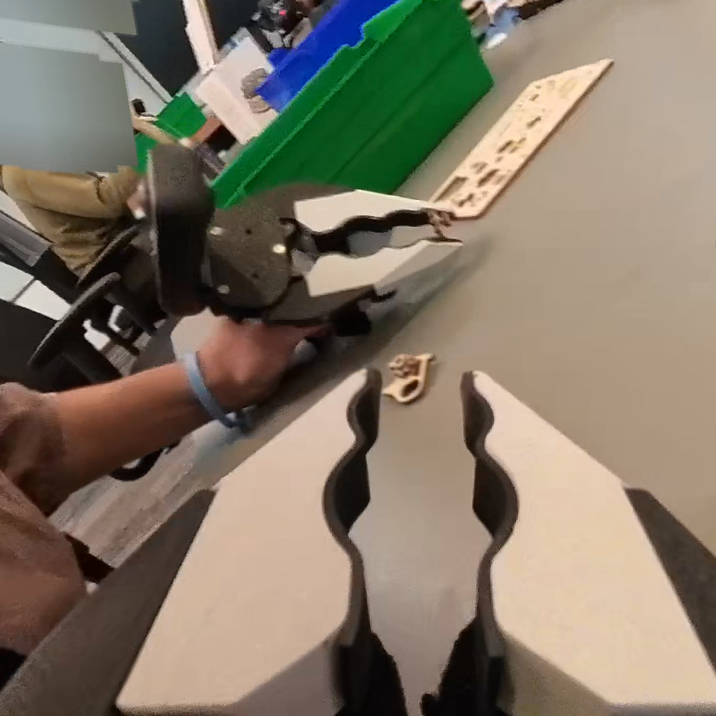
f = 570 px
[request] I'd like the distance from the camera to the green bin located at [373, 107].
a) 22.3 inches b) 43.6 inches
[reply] a)
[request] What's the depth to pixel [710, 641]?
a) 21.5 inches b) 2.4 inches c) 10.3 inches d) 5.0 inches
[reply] b)
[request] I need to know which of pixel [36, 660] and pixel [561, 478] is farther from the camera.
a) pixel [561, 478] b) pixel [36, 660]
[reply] a)
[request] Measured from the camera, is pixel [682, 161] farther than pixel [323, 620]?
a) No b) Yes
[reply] b)
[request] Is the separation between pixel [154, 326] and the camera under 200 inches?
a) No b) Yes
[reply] b)
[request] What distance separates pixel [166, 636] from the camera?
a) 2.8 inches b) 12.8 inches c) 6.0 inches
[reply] a)
